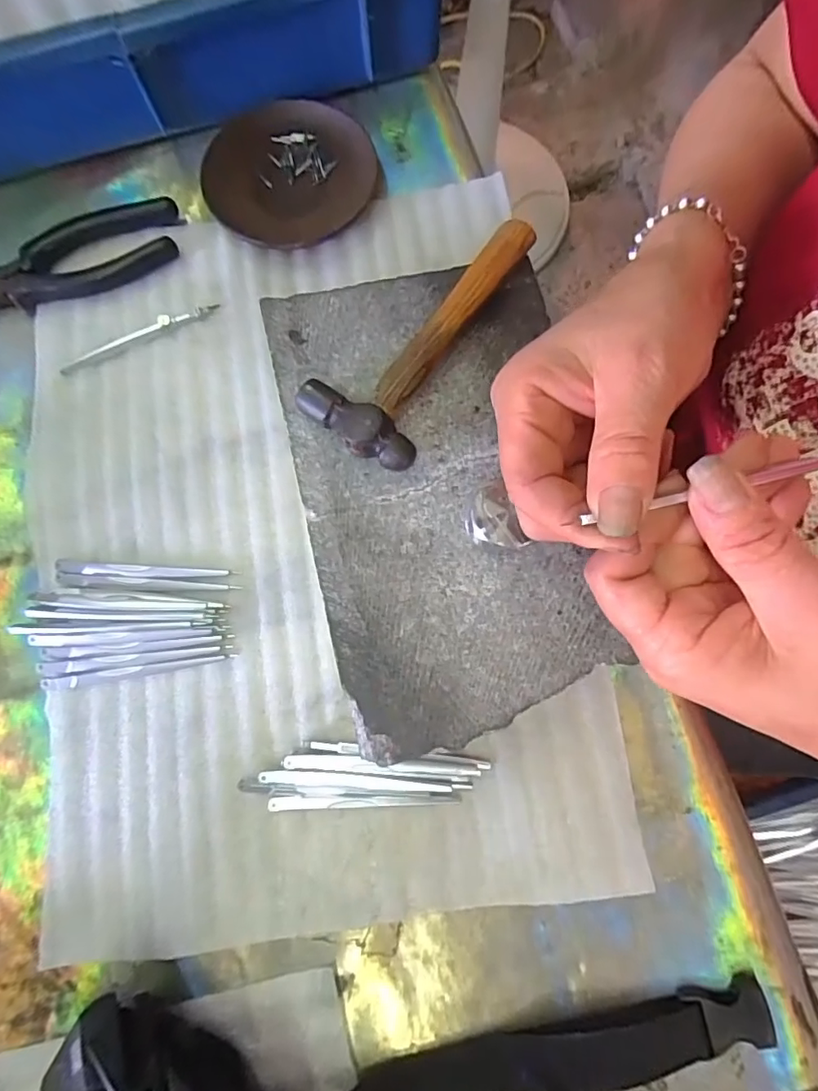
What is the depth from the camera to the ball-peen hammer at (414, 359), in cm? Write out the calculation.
Opposite edges: (519, 220), (383, 468)
Physical span across the line of sight ≈ 14.7 cm
Apparent span = √((519 - 383)² + (468 - 220)²) = 283 px
Focal length ≈ 540 px
Distance from the camera = focal length × physical span / apparent span = 540 × 14.7 / 283 = 28.0 cm
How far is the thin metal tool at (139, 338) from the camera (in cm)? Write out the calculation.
Opposite edges: (59, 371), (221, 304)
Physical span across the line of sight ≈ 11.2 cm
Apparent span = √((221 - 59)² + (371 - 304)²) = 175 px
Distance from the camera = focal length × physical span / apparent span = 540 × 11.2 / 175 = 34.6 cm
